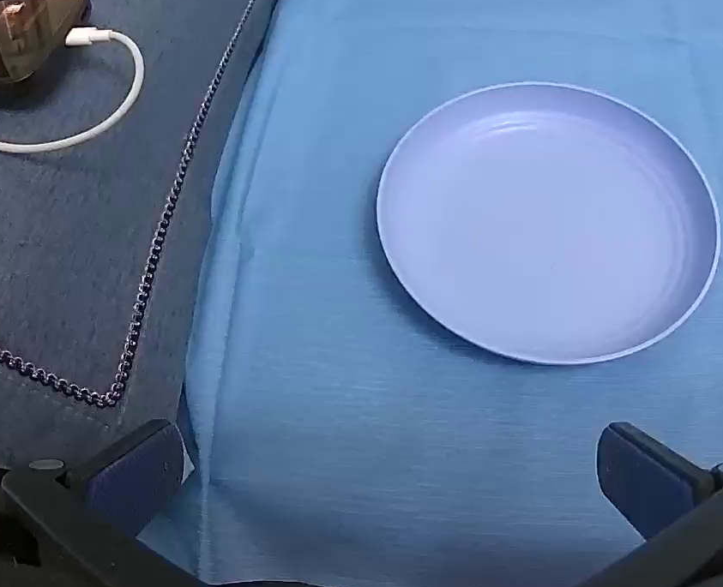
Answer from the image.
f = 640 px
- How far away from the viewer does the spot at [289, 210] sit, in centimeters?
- Maybe 39 cm.
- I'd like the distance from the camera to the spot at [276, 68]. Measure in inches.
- 18 in, roughly.
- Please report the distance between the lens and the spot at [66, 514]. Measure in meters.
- About 0.08 m from the camera.
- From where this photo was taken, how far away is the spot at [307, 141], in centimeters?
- Looks like 42 cm.
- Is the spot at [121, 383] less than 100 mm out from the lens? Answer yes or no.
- No.
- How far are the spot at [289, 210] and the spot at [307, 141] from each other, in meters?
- I get 0.06 m.
